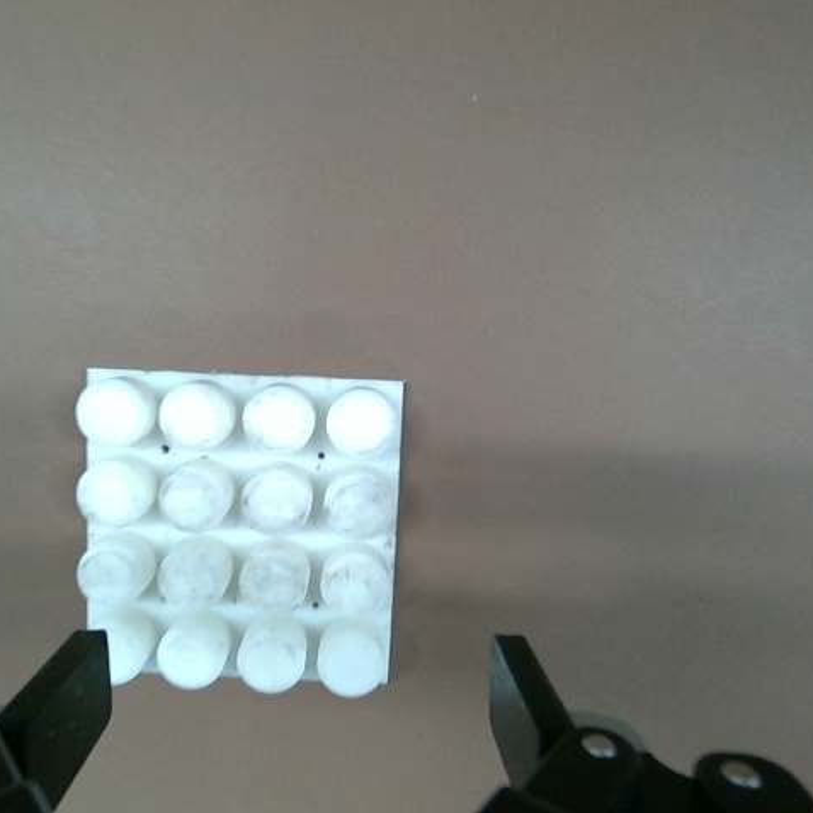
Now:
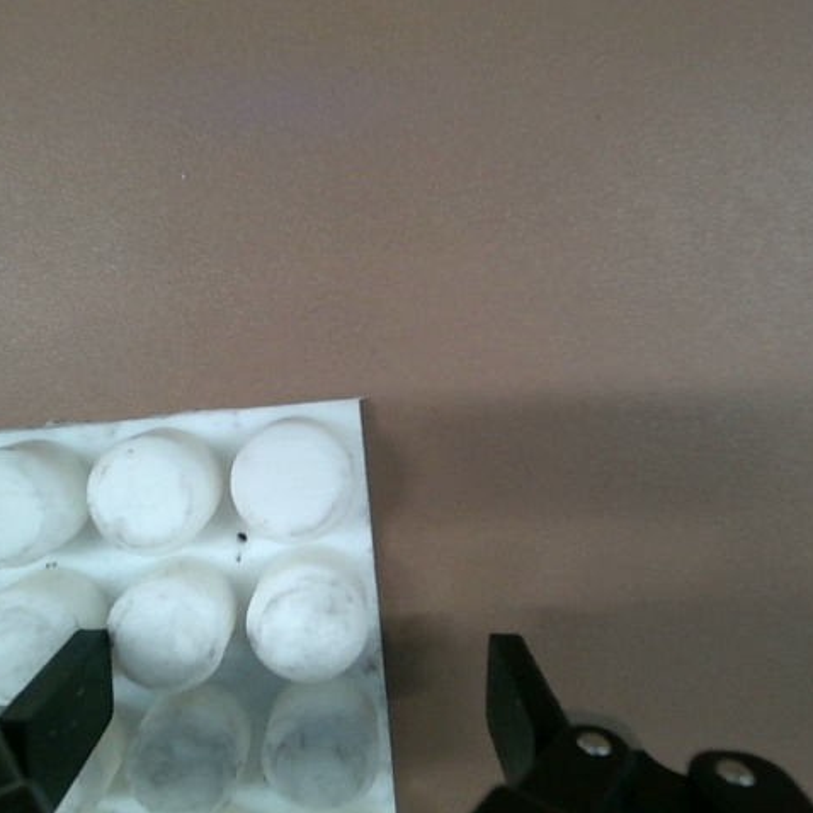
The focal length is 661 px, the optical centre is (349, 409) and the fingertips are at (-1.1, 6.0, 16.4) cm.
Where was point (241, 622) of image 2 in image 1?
[316, 504]
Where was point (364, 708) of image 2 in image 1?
[383, 565]
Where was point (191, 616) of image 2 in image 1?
[294, 492]
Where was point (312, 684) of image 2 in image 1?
[357, 542]
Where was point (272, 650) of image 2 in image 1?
[338, 518]
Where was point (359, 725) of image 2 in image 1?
[380, 570]
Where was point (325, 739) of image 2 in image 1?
[360, 574]
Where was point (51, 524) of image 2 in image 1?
[221, 429]
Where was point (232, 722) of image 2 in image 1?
[304, 561]
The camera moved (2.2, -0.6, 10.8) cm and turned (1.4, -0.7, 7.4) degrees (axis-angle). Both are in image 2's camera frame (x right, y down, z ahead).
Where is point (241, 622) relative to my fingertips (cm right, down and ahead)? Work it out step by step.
Same point in image 1: (316, 504)
Lens distortion: small
Without the rotation = (316, 504) rotated by (-1.4, 0.7, -7.4) degrees = (338, 523)
Disparity in y = 523 - 622 = -99 px
Pixels from centre = 523 - 409 = 114 px
Depth = (focal length * move down - pixels from centre * move ahead) / disparity = (661 * (-0.6) - 114 * 10.8) / (-99) = (-396.6 - 1231.2) / (-99) = -1627.8 / (-99) = 16.4 cm
Right of the camera = (x - centre x) * depth / focal length = (241 - 349) * 16.4 / 661 = -2.7 cm
Down from the camera = (y - centre y) * depth / focal length = (622 - 409) * 16.4 / 661 = 5.3 cm
From the fingertips = (right, down, depth) - fingertips = (-2.7, 5.3, 16.4) - (-1.1, 6.0, 16.4) = (-1.6, -0.7, 0.0) cm
Would the fingertips close on that exact spot? yes
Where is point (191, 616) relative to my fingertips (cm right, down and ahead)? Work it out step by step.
Same point in image 1: (294, 492)
Lens distortion: small
Without the rotation = (294, 492) rotated by (-1.4, 0.7, -7.4) degrees = (314, 514)
Disparity in x = 314 - 191 = 123 px
Pixels from centre = 314 - 349 = -35 px
Depth = (focal length * move right - pixels from centre * move ahead) / disparity = (661 * 2.2 - (-35) * 10.8) / 123 = (1454.2 - (-378)) / 123 = 1832.2 / 123 = 14.9 cm
Right of the camera = (x - centre x) * depth / focal length = (191 - 349) * 14.9 / 661 = -3.6 cm
Down from the camera = (y - centre y) * depth / focal length = (616 - 409) * 14.9 / 661 = 4.7 cm
From the fingertips = (right, down, depth) - fingertips = (-3.6, 4.7, 14.9) - (-1.1, 6.0, 16.4) = (-2.5, -1.3, -1.5) cm
Would the fingertips close on that exact spot? maybe
